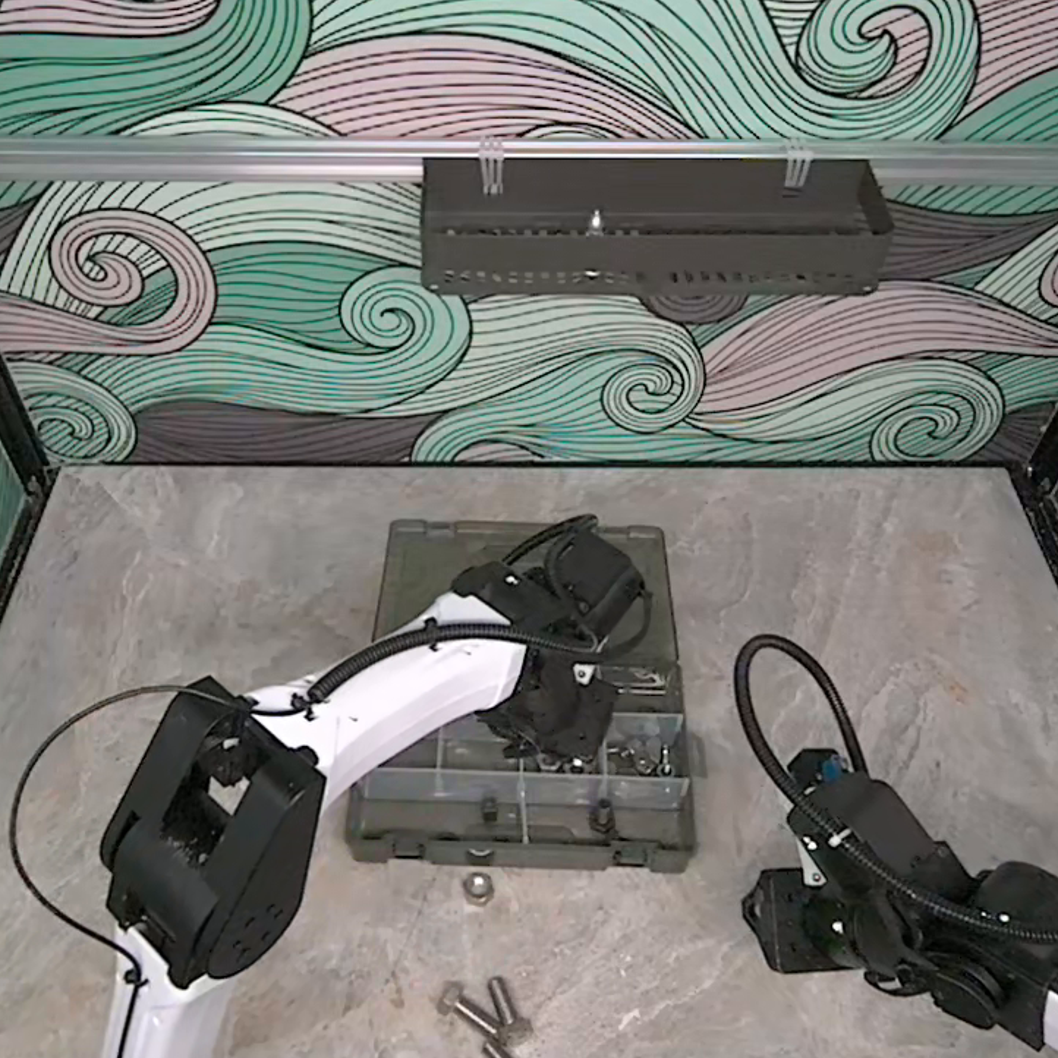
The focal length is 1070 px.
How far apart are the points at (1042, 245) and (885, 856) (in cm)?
73.5
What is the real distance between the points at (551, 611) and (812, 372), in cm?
65.4
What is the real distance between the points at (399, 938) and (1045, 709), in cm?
65.1
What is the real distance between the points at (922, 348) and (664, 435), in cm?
29.3
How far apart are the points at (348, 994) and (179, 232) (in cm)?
72.6
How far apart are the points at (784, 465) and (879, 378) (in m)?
0.144
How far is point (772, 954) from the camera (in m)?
0.712
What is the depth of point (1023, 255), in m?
1.071
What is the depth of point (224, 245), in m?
1.059
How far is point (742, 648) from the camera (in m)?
0.729
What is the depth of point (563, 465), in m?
1.274
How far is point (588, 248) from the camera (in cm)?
90.9
